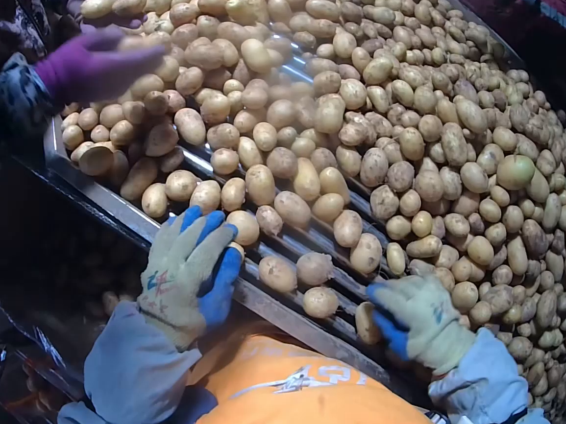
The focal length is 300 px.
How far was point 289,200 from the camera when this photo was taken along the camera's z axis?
1.400 feet

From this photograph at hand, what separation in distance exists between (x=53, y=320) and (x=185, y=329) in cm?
36.4

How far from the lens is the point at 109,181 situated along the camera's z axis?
395mm

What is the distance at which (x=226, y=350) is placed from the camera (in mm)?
424

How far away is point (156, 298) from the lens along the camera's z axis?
0.274 metres

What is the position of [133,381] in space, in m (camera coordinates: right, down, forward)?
(-0.140, 0.166, 0.232)

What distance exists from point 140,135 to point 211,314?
29.6cm

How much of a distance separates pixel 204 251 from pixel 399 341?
0.877 ft

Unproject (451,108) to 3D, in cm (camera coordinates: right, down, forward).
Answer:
(29.1, -17.7, 43.2)

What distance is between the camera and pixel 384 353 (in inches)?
17.01

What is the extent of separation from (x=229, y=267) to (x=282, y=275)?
0.122 metres

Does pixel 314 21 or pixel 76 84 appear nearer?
pixel 76 84

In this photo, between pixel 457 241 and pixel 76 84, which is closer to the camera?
pixel 76 84

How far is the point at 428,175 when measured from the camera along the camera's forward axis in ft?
1.428

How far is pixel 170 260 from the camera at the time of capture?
289 millimetres

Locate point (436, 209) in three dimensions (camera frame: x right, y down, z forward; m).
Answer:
(0.269, -0.010, 0.474)

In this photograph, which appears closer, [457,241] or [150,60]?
[150,60]

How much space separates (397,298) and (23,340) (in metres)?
0.740

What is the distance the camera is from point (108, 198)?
37.6 centimetres

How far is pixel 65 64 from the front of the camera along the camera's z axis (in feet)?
0.801

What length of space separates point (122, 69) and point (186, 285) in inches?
10.39
